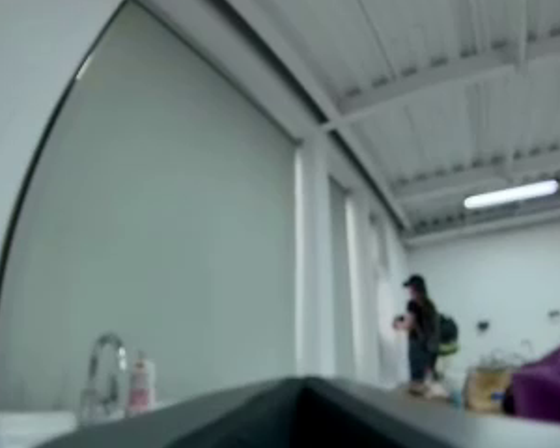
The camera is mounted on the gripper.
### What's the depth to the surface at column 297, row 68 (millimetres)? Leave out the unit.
1739

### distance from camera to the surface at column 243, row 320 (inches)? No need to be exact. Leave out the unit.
53

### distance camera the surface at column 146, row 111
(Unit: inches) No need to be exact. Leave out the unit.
45

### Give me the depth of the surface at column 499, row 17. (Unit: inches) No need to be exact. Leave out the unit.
52

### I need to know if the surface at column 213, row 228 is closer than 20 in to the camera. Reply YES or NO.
NO

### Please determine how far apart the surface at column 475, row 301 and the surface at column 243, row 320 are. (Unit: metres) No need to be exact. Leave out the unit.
3.91

